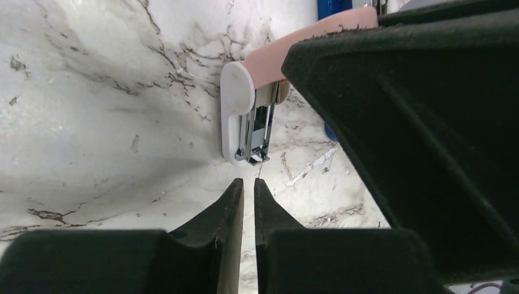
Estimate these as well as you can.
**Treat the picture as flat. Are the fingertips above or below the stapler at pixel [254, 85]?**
below

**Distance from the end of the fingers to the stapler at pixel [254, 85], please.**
0.057 metres

